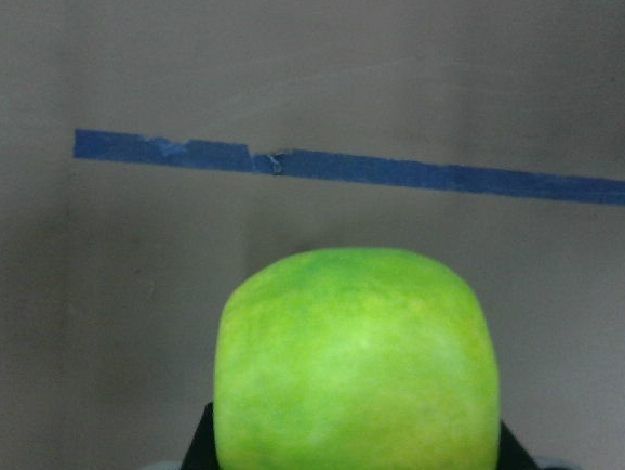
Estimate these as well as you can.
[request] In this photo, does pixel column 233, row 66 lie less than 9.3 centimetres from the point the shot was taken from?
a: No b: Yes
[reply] a: No
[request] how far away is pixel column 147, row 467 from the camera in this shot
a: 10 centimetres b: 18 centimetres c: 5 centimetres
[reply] b: 18 centimetres
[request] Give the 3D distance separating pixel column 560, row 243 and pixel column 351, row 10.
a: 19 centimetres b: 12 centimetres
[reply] b: 12 centimetres
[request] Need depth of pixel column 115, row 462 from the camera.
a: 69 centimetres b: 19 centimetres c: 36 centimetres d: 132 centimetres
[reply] b: 19 centimetres
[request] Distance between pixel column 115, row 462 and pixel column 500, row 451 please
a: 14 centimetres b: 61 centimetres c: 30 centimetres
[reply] a: 14 centimetres
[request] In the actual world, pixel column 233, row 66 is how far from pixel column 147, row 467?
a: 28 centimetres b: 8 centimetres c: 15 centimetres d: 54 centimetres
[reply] c: 15 centimetres
